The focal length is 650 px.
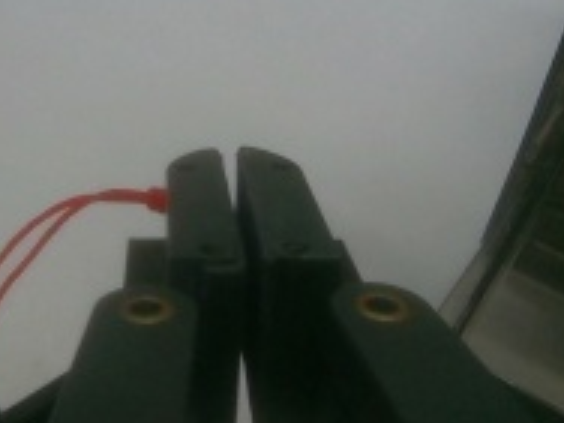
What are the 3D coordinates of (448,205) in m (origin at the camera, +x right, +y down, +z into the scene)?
(0.052, -0.002, 0.224)

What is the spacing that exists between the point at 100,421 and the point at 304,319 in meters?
0.030

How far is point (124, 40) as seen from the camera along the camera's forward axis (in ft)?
0.897

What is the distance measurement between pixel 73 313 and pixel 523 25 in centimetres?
20.8

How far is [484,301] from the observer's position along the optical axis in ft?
0.667

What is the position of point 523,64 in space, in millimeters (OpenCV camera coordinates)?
(90, -57, 263)

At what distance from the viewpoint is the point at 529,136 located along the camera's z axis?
16.4cm

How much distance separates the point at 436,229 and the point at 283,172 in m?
0.132

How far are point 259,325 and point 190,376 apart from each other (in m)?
0.018

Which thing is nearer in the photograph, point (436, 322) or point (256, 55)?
point (436, 322)

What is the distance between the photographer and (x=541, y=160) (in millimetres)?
167

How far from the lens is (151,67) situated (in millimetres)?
263

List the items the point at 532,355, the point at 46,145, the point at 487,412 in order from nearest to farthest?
the point at 487,412, the point at 532,355, the point at 46,145

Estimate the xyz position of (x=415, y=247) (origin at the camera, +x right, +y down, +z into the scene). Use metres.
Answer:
(0.040, 0.011, 0.215)

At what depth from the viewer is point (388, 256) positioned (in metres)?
0.213

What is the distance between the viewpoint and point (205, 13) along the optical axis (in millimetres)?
284

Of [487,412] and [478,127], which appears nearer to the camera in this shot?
[487,412]

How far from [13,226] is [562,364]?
0.565ft

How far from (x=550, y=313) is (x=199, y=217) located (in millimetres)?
146

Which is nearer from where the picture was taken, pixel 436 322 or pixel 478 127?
pixel 436 322

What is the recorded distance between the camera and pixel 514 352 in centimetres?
19.5

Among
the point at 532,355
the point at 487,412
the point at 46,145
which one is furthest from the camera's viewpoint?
the point at 46,145

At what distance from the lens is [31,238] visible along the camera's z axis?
214 mm
